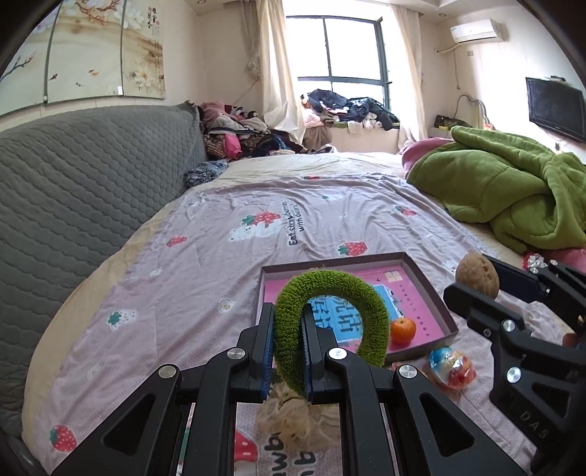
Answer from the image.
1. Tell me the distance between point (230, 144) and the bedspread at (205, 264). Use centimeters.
Approximately 148.7 centimetres
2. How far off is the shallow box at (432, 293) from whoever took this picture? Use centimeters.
Approximately 32.6 centimetres
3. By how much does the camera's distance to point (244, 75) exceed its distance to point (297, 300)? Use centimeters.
Approximately 190.3 centimetres
